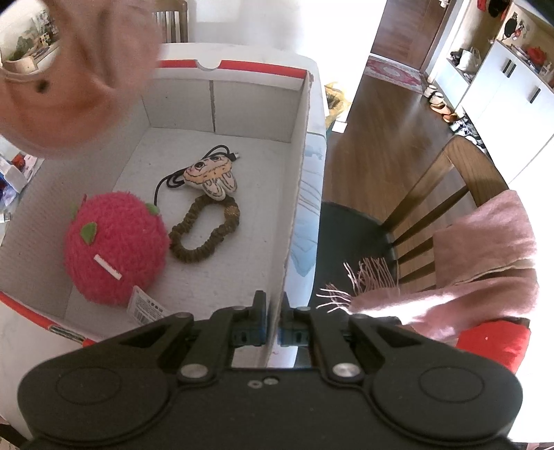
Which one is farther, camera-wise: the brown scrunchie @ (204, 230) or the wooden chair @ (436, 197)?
wooden chair
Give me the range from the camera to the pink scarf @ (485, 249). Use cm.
32.5
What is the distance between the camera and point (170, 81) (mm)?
245
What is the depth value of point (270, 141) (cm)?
31.8
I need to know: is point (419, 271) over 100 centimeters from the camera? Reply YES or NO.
NO.
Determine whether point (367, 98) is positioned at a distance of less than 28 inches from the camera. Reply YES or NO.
NO.
